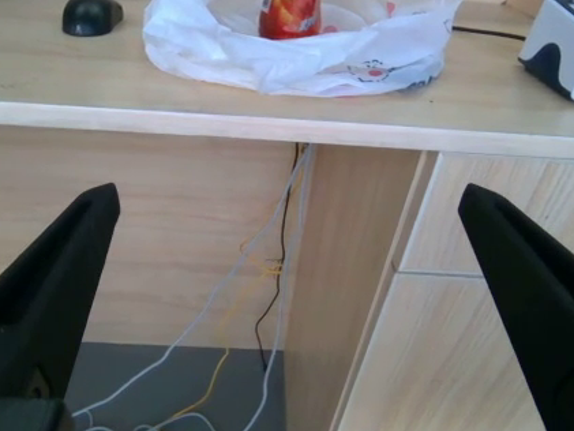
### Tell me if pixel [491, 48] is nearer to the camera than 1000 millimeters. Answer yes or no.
yes

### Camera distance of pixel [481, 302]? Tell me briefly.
Depth: 481 millimeters.

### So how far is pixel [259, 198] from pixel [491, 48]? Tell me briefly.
Estimated: 520 millimeters.

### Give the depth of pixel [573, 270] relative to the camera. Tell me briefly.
101 millimeters.

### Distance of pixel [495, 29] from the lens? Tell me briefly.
Roughly 574 millimeters.

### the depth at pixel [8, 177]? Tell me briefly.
Estimated at 875 millimeters.

